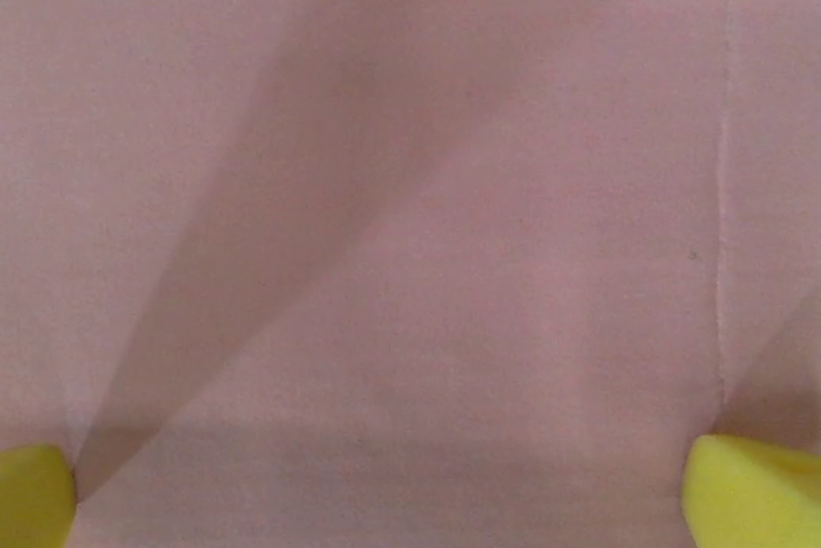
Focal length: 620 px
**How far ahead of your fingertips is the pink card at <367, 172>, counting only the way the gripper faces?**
1.8 centimeters.

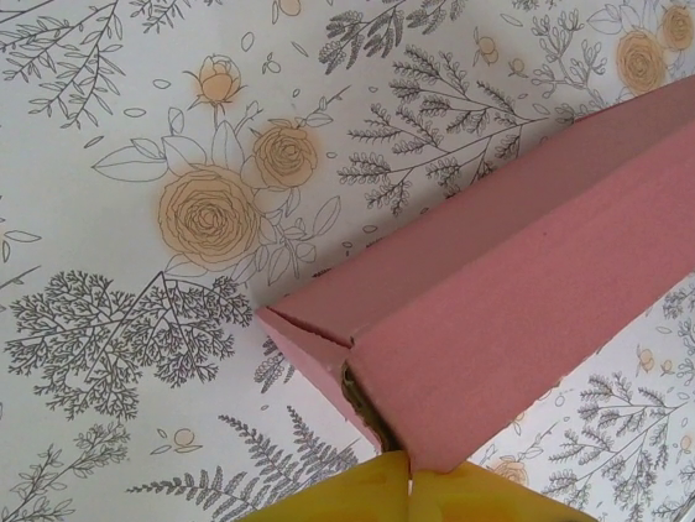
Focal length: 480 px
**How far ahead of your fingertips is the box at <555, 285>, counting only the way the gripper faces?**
2.0 centimeters.

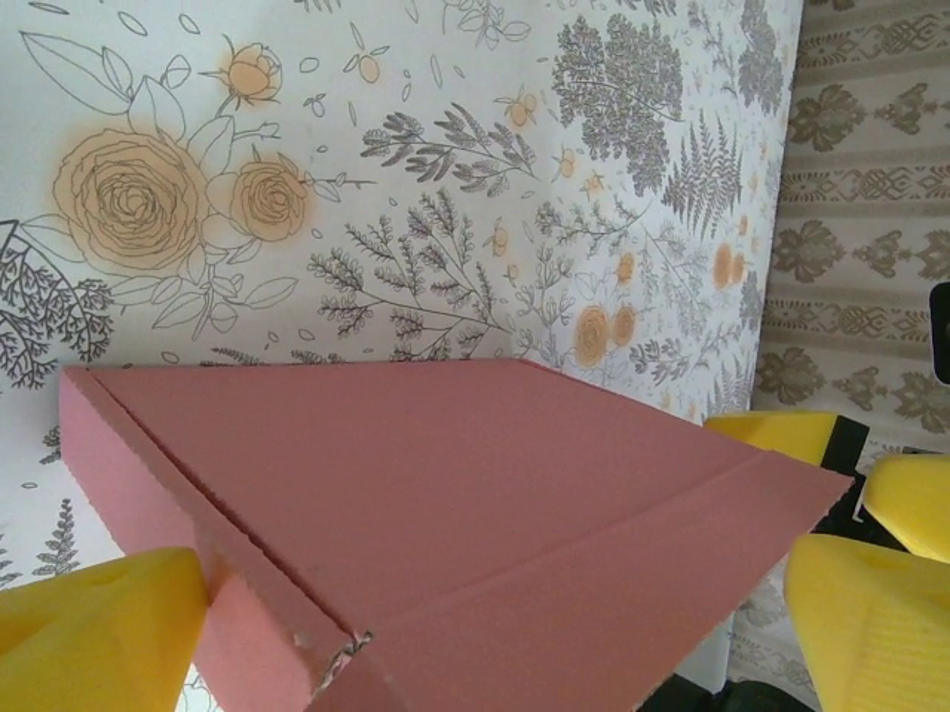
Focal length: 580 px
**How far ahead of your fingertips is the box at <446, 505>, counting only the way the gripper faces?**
3.0 centimeters.

